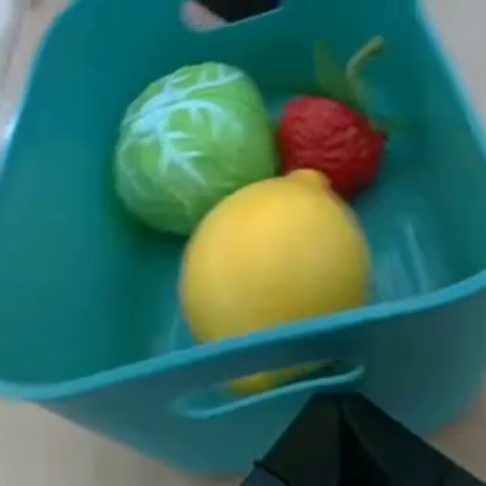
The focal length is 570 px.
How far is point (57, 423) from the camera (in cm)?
16.5
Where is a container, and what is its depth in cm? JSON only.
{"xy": [74, 342], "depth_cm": 13.9}
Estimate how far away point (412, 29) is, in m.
0.148
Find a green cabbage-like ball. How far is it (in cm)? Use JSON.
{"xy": [196, 150], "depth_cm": 15.2}
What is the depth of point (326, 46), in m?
0.180
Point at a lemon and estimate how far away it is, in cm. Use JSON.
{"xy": [279, 252], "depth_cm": 11.8}
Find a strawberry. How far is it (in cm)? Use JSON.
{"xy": [330, 138], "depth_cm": 16.0}
